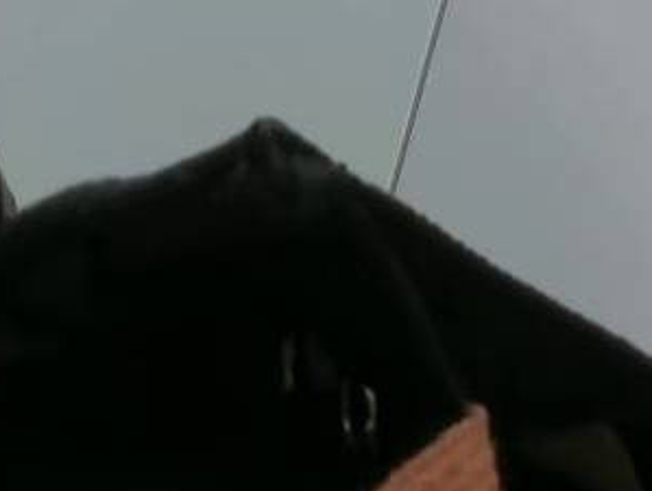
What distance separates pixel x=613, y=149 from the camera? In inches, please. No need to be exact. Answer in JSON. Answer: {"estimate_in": 22}
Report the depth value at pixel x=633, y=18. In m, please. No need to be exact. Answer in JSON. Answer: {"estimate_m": 0.57}
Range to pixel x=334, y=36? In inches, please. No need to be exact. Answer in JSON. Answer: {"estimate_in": 26}
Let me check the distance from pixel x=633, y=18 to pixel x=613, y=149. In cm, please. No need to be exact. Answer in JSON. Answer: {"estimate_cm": 6}
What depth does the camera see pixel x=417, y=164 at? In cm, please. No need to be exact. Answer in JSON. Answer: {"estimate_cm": 60}
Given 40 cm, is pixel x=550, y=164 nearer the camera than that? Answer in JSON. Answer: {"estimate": false}
